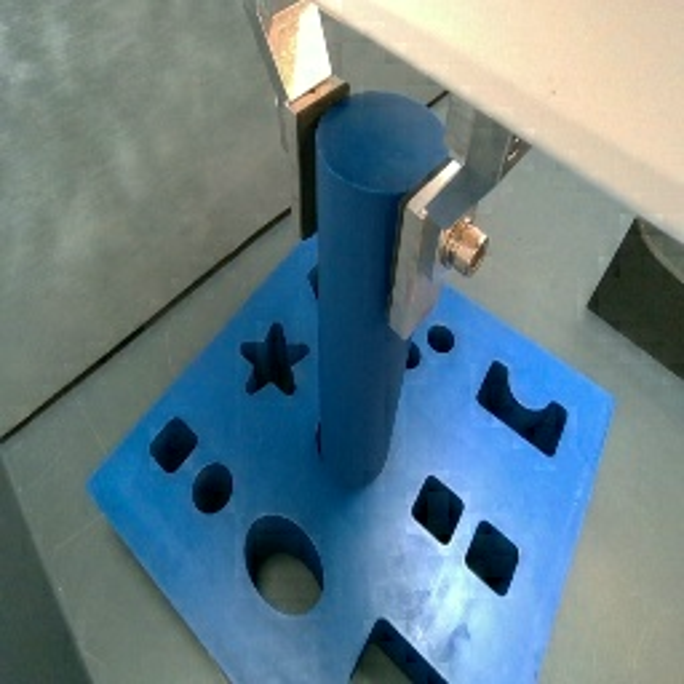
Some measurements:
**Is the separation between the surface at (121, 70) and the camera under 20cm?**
no

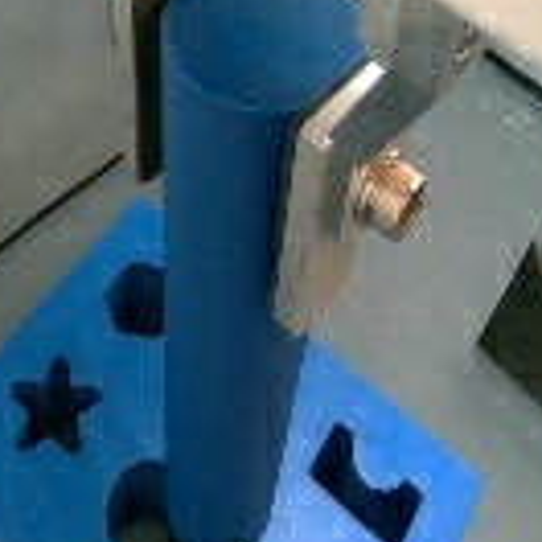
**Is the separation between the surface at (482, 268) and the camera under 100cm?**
yes

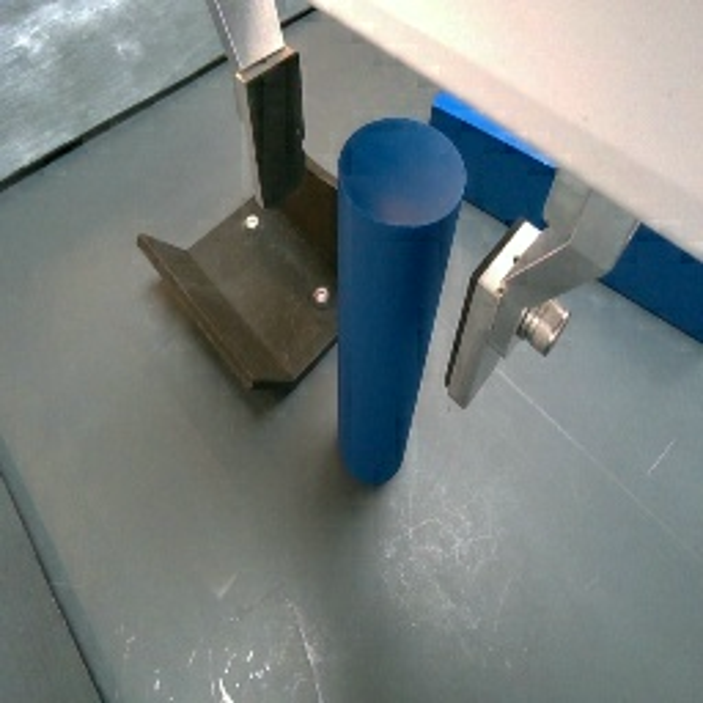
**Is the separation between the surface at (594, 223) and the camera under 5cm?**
no

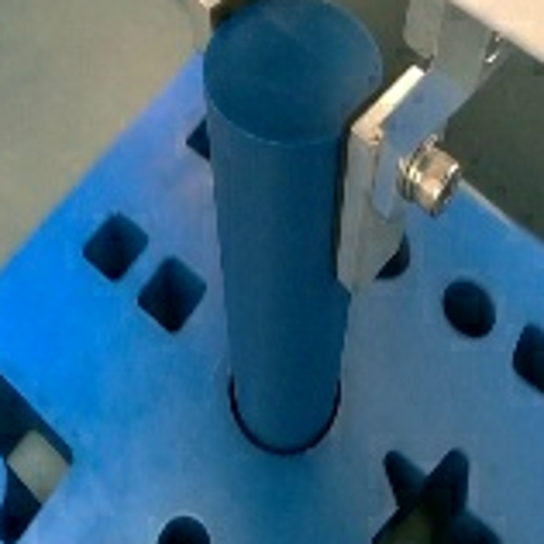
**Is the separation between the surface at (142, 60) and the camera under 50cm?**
yes

